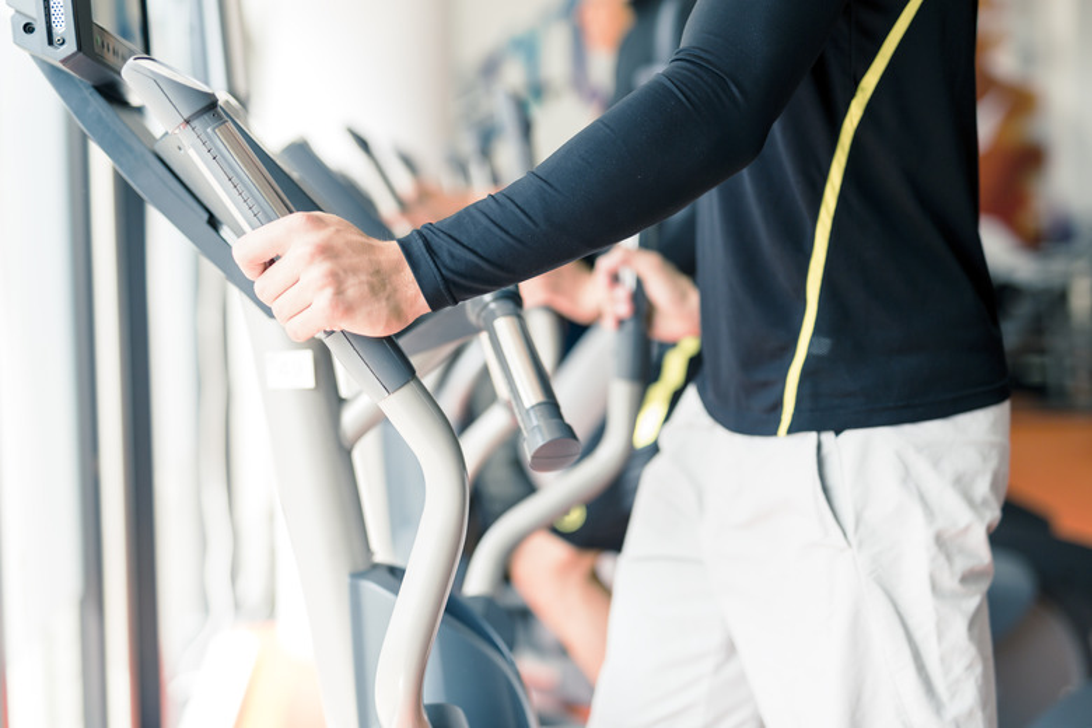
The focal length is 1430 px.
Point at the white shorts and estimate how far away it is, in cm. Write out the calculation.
Pixel: (808, 580)
Edges: (611, 630), (993, 525)
Size in pixels = sqrt((993 - 611)^2 + (630 - 525)^2) = 396 px
Physical size ≈ 29.6 cm
Depth = focal length * physical size / size in pixels = 1430 * 29.6 / 396 = 106.9 cm
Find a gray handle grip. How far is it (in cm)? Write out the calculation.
Pixel: (248, 198)
Edges: (144, 58), (394, 391)
Size in pixels = sqrt((394 - 144)^2 + (391 - 58)^2) = 416 px
Physical size ≈ 26.4 cm
Depth = focal length * physical size / size in pixels = 1430 * 26.4 / 416 = 90.8 cm
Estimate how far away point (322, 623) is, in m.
1.085
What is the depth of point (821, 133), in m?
1.017
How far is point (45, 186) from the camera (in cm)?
149.2
